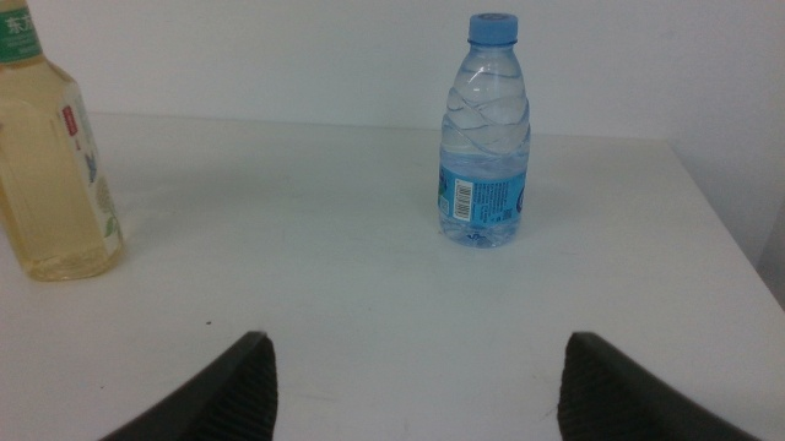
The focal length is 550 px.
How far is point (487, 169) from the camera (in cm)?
38.9
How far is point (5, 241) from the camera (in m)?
0.440
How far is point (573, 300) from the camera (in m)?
0.369
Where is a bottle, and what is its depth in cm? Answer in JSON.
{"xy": [486, 132], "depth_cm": 37.6}
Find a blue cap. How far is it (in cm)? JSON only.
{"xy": [492, 26], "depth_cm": 34.7}
